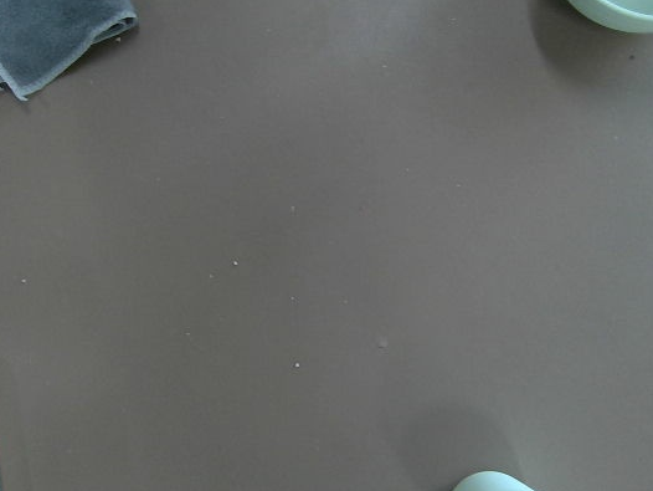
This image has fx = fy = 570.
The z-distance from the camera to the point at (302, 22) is 40.9 centimetres.
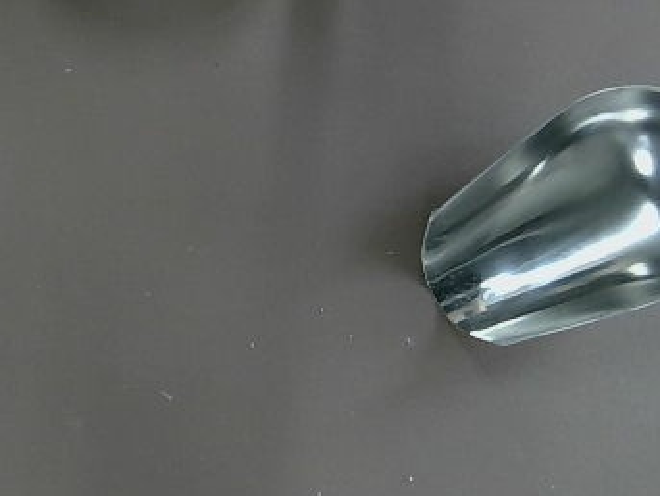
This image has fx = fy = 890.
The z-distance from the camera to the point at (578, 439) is 42.5 centimetres.
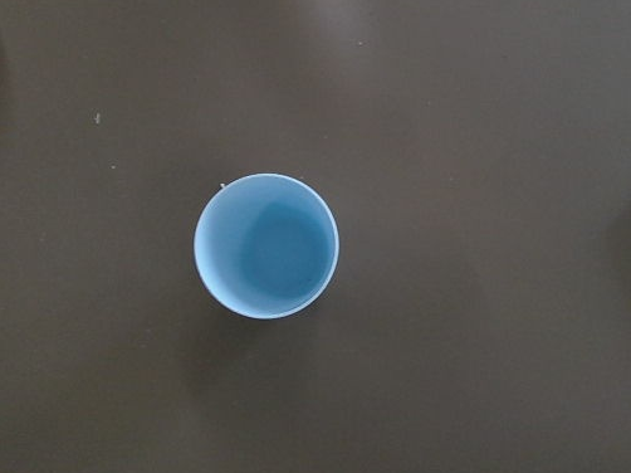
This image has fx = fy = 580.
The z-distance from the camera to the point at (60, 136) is 41.6 centimetres.
